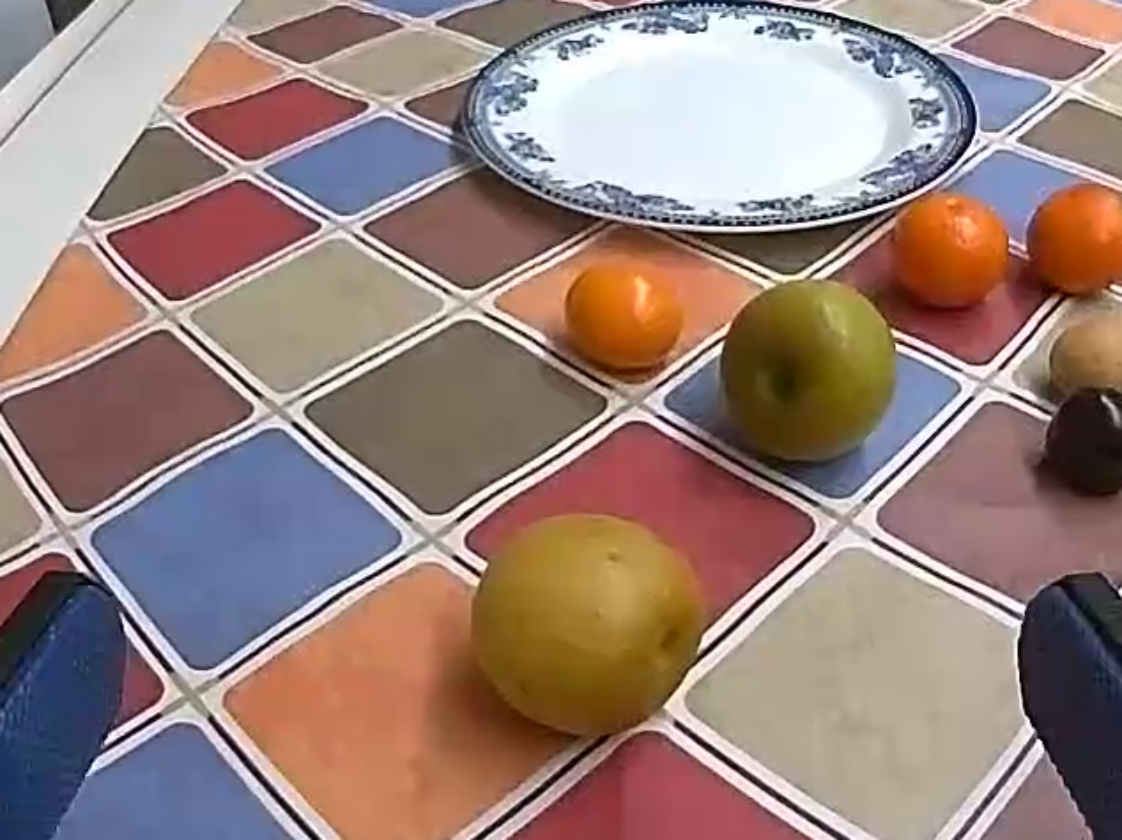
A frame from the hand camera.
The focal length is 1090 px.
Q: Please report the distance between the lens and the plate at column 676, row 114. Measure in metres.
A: 0.47 metres.
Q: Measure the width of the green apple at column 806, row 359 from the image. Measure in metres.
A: 0.05 metres.
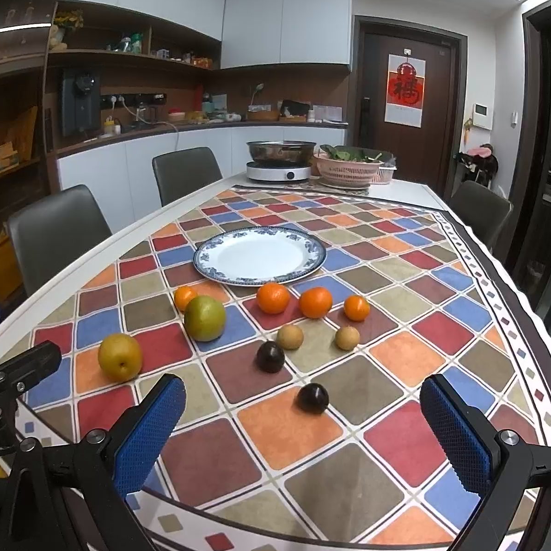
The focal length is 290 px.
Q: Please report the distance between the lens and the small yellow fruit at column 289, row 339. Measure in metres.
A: 0.29 metres.
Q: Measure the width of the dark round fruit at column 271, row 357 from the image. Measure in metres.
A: 0.03 metres.
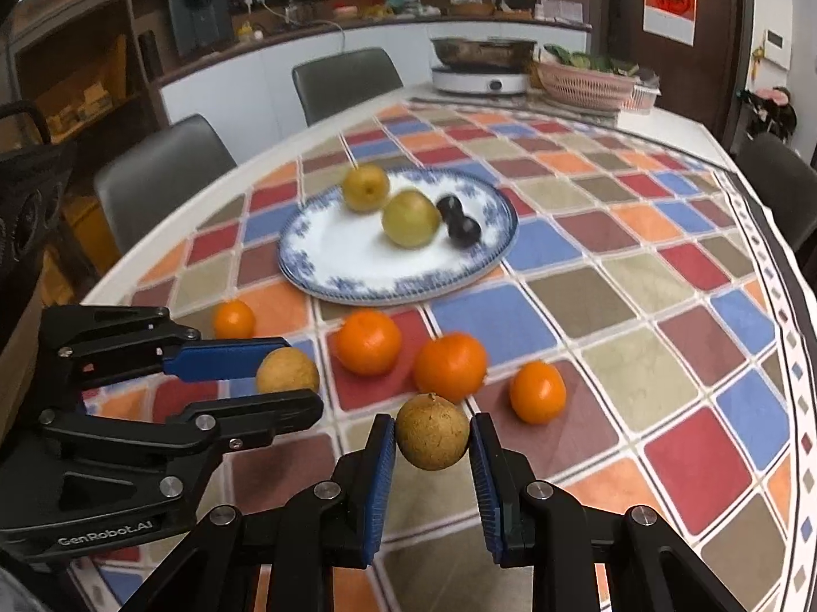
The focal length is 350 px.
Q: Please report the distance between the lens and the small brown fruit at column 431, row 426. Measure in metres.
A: 0.11 metres.
